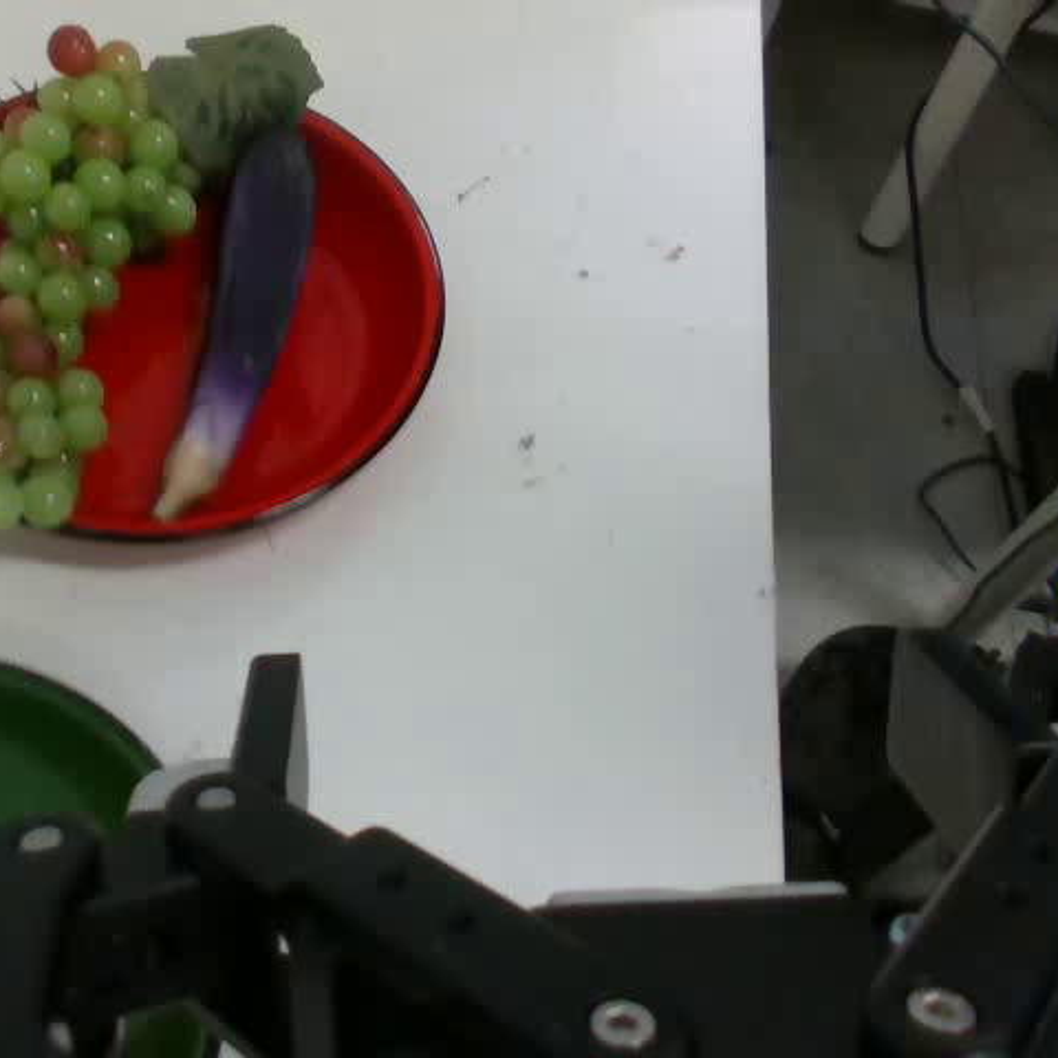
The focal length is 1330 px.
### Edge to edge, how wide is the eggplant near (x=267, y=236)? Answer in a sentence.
Side to side, the width of the eggplant near (x=267, y=236) is about 0.030 m.

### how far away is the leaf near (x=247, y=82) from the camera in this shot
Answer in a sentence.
The leaf near (x=247, y=82) lies at roughly 0.586 m from the camera.

